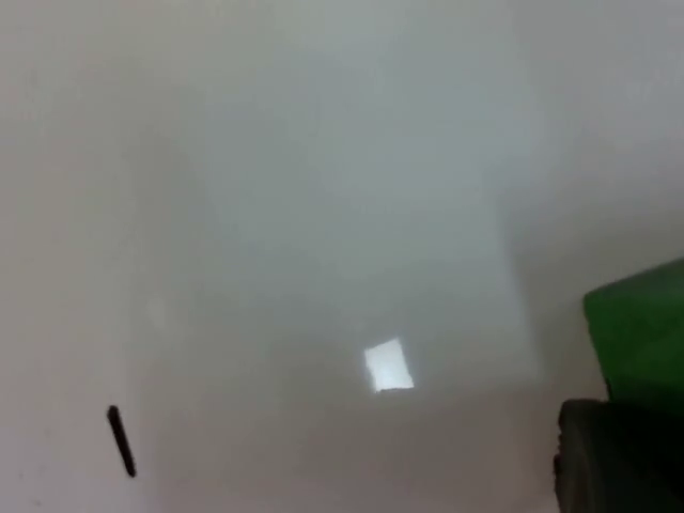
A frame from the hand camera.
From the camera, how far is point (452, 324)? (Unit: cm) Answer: 13.3 centimeters.
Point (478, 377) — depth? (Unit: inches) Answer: 5.2 inches.
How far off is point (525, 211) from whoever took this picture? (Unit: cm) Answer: 13.8 centimeters.
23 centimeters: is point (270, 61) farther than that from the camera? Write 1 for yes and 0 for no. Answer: 0
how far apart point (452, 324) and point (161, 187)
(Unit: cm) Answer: 6.2 centimeters.
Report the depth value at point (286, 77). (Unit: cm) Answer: 12.8 centimeters.
